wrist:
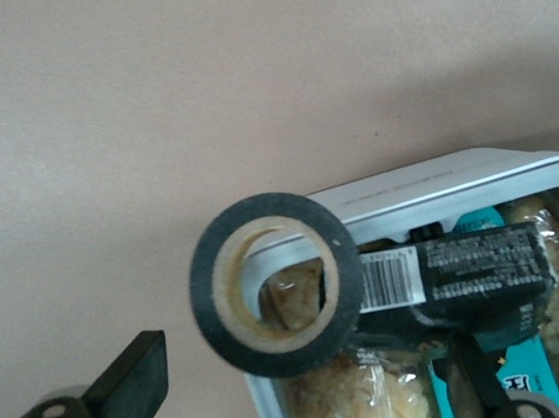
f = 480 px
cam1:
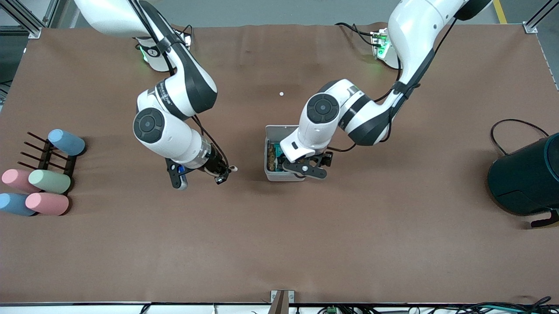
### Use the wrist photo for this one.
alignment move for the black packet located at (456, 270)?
5.0 cm right / 3.4 cm up

